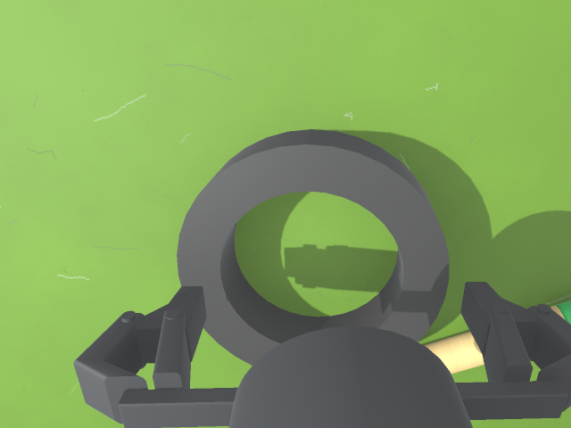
- What's the camera's distance to the surface at (461,230)?
- 0.190 metres
- Any idea how far the surface at (66,300) is from the surface at (353,162)?
- 0.168 metres
- What's the depth of the surface at (308,290) in this frame?
- 0.213 metres
- Depth reading at the surface at (66,300)?
- 0.235 metres
- From this vantage point, how far off is the surface at (438,165)?
- 0.180 metres
- From where this photo was taken, how far away is the surface at (151,282)?
- 0.224 metres
- Which is at a greater distance from the camera, the surface at (353,162) or the surface at (551,249)?
- The surface at (551,249)
